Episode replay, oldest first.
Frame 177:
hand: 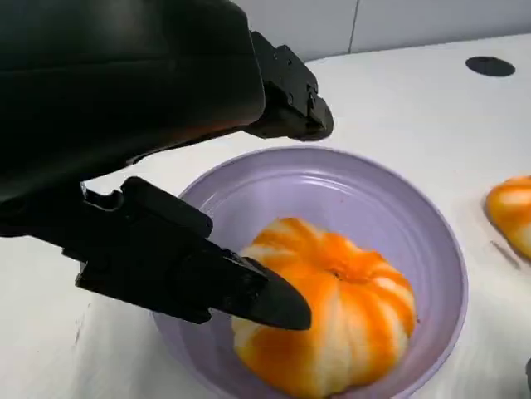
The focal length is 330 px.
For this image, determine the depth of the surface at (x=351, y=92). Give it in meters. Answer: 0.364 metres
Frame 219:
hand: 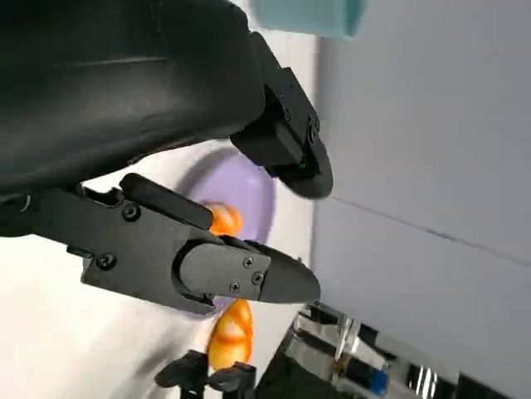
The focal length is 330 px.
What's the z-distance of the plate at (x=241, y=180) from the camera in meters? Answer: 0.393 metres
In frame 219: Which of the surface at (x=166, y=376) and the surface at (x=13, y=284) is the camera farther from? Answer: The surface at (x=166, y=376)
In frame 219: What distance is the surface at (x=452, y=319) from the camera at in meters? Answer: 0.661 metres
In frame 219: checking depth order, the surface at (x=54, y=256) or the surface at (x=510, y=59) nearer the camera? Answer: The surface at (x=54, y=256)
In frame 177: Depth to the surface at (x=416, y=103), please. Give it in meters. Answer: 0.342 metres
